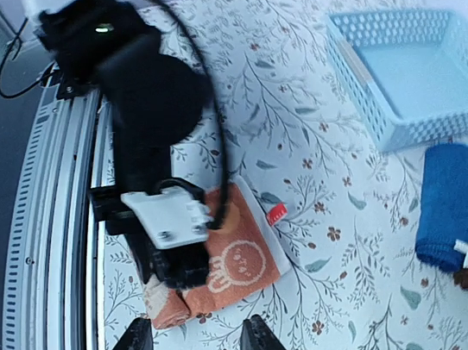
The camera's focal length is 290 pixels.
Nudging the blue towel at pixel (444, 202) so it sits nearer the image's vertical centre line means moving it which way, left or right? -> Left
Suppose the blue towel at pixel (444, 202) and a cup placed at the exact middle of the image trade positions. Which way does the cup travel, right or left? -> Right
